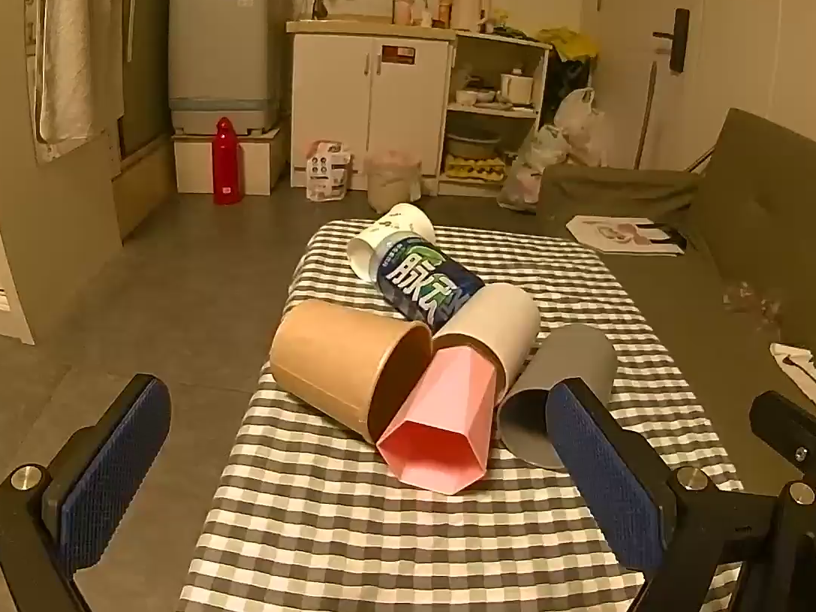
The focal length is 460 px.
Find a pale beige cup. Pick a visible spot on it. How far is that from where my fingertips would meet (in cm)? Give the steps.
Where the fingertips would meet: at (355, 369), depth ≈ 13.1 cm
Pale beige cup: at (355, 363), depth ≈ 27.8 cm
Forward = object depth − fingertip depth = 27.8 − 13.1 = 14.7 cm
Right of the fingertips ≈ -0.1 cm
Down from the fingertips ≈ 3.6 cm
Straight-line distance = √(forward² + right² + down²) = √(14.7² + (-0.1)² + 3.6²) = 15.1 cm
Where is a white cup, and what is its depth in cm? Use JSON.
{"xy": [404, 218], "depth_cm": 50.9}
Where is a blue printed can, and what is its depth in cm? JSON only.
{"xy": [426, 285], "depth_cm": 40.2}
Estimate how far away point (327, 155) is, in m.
2.041
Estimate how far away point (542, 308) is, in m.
0.474
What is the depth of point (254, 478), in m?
0.270
